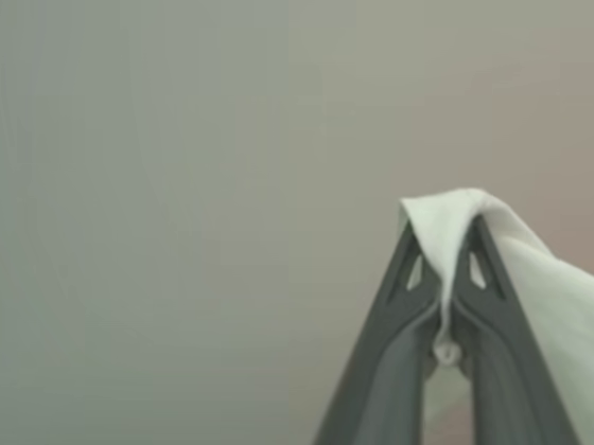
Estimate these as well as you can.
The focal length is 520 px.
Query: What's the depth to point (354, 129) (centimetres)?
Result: 32.6
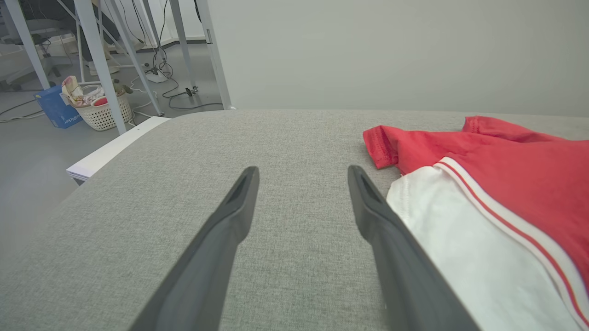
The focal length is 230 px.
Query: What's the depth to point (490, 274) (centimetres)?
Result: 14.7
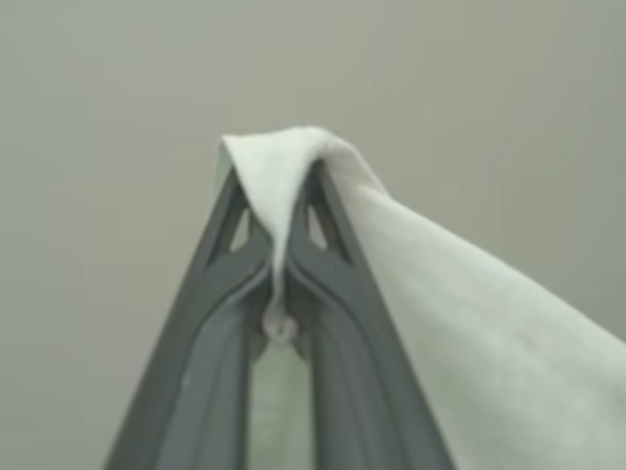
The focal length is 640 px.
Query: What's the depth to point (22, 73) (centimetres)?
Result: 38.5
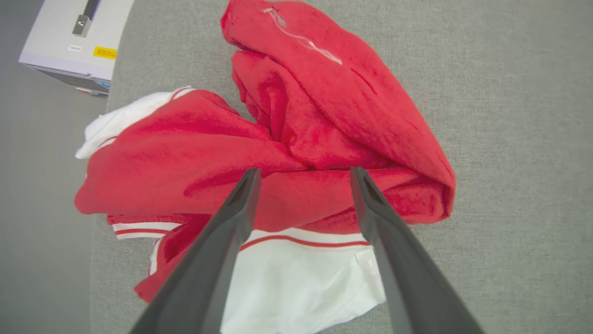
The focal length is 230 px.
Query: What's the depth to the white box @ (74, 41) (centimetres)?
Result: 42.4
